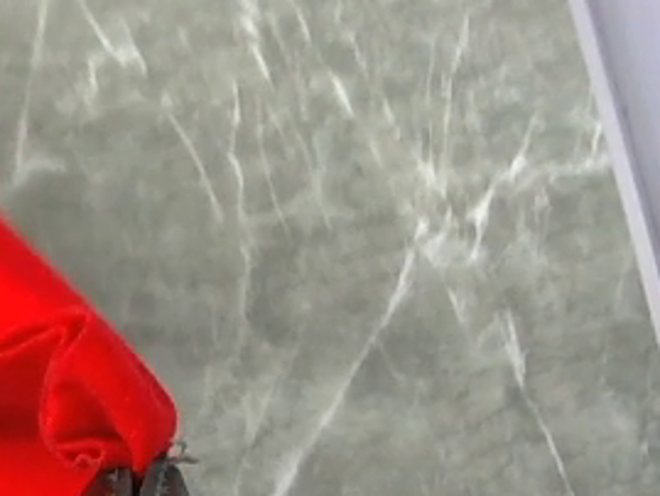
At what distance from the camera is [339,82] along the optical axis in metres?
0.450

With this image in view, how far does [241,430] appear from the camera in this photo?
37.6cm

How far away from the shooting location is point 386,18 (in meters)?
0.468

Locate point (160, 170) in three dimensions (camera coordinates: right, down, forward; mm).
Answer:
(-74, -33, 422)

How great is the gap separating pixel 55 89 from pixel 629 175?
0.254m

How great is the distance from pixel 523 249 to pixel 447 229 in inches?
1.27

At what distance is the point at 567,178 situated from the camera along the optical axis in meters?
0.441

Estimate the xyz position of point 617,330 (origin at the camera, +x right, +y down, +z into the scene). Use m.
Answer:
(0.115, 0.035, 0.414)

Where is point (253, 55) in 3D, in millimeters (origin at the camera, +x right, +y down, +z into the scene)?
(-36, -87, 452)

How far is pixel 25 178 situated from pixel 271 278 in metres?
0.116

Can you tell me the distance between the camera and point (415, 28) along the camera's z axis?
0.467 meters

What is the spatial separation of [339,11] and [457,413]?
0.641 feet

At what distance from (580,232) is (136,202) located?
0.188 m

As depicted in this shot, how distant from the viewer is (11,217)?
0.404 metres

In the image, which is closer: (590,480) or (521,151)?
(590,480)

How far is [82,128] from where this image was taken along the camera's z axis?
42.6 cm

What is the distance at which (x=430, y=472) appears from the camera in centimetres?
37.9

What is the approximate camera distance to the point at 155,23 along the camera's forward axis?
45.4 centimetres

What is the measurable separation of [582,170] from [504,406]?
0.375ft

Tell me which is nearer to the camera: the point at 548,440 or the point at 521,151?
the point at 548,440

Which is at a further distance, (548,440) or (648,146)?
(648,146)
